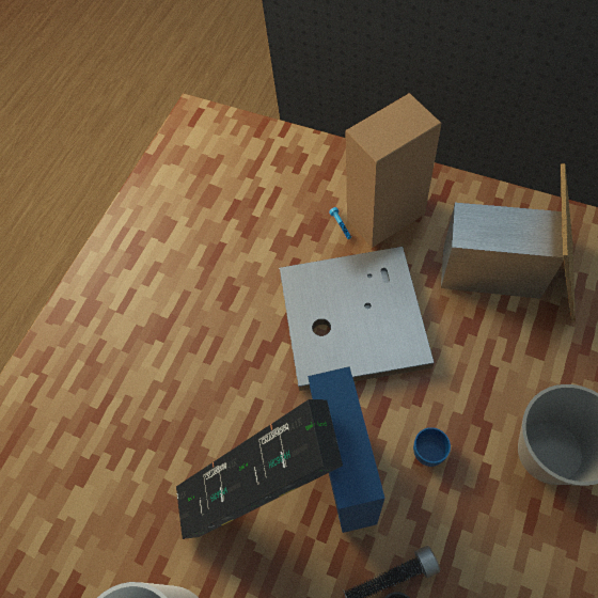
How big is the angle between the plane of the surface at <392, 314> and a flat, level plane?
About 0 deg
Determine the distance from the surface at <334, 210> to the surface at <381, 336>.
About 6.9 in
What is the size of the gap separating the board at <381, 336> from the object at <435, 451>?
About 2.6 in
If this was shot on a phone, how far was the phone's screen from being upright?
About 63 deg
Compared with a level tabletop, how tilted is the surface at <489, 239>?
About 0 deg
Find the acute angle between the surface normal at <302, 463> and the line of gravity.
About 51 deg
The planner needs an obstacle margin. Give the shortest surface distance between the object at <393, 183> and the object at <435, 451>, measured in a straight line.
About 8.8 in
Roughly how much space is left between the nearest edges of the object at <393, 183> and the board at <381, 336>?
About 0.5 in
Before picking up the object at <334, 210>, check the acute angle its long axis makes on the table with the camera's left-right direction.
About 66 deg
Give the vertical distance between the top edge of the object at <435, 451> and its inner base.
About 0.8 in
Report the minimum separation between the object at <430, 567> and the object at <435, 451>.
About 2.9 in
